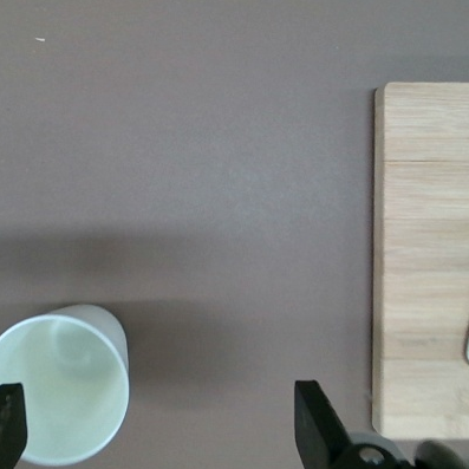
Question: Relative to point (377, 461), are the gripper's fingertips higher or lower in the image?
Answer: Higher

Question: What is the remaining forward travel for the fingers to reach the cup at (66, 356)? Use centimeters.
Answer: 14.1 cm

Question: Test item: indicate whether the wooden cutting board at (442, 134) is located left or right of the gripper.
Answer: Right

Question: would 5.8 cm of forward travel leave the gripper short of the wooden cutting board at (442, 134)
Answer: Yes

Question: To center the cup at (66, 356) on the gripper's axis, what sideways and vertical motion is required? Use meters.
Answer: 0.071 m left / 0.048 m down

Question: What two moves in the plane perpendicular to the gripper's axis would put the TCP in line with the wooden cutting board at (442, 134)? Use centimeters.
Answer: 17.8 cm right / 10.1 cm up

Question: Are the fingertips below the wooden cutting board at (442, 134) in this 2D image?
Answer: Yes

